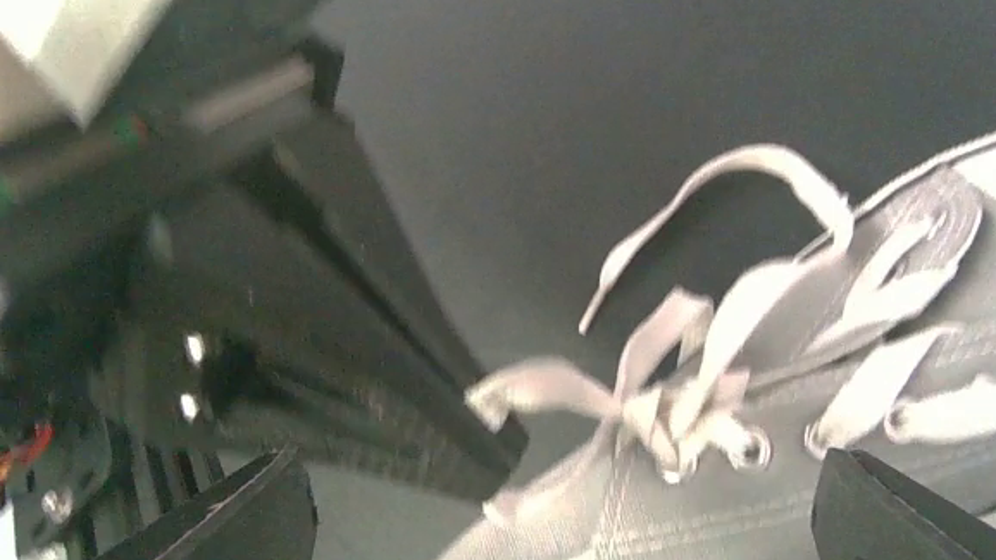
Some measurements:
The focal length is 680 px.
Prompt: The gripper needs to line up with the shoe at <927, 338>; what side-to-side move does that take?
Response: right 7.7 cm

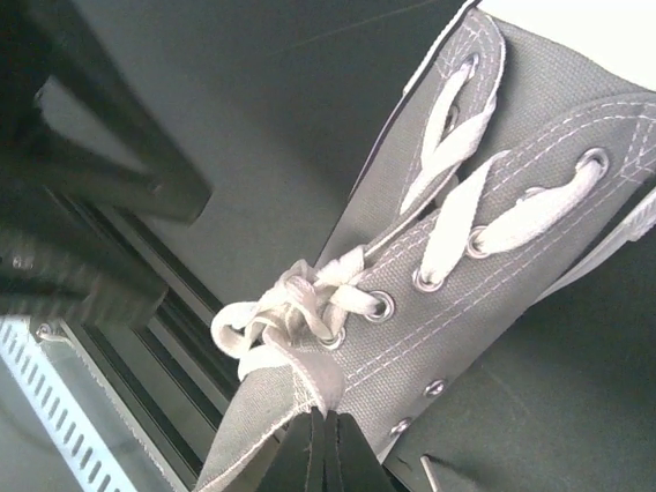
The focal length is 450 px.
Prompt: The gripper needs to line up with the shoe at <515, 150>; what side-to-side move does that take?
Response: right 4.9 cm

